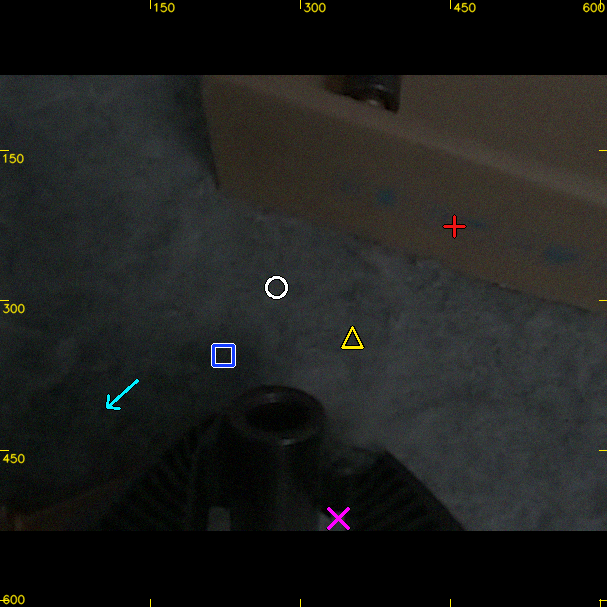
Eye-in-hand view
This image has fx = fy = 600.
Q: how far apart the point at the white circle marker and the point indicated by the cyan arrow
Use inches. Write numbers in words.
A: Two inches
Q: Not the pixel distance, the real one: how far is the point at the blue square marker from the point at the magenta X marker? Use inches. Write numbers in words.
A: Two inches
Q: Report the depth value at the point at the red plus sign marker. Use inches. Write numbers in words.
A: Six inches
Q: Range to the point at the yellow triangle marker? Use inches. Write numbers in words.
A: Six inches
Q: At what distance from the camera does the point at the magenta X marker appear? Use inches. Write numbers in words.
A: Six inches
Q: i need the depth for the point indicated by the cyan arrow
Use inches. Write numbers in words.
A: Six inches
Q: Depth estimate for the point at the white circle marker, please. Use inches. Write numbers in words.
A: Seven inches
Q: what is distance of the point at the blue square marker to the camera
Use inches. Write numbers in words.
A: Six inches
